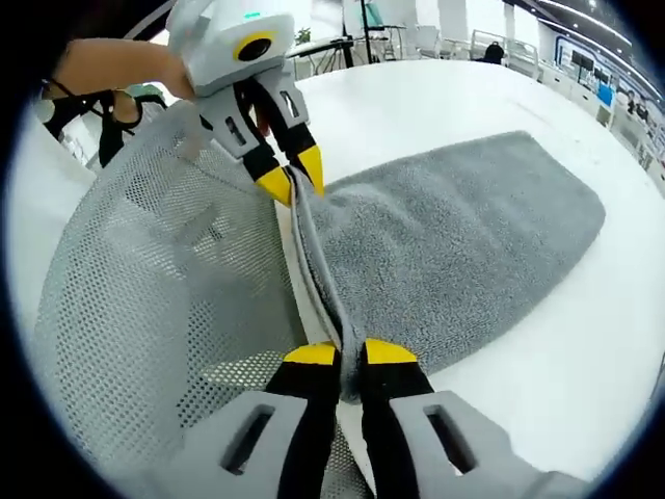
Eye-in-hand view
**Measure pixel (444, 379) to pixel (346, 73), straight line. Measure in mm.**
Around 807 mm.

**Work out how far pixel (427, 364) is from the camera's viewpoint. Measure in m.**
That's 0.116 m.

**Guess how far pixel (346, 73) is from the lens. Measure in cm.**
Roughly 57.6 cm.

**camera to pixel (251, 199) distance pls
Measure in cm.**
It's 23.3 cm away.

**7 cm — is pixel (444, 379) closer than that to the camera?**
No.

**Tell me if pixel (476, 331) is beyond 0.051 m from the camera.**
Yes.

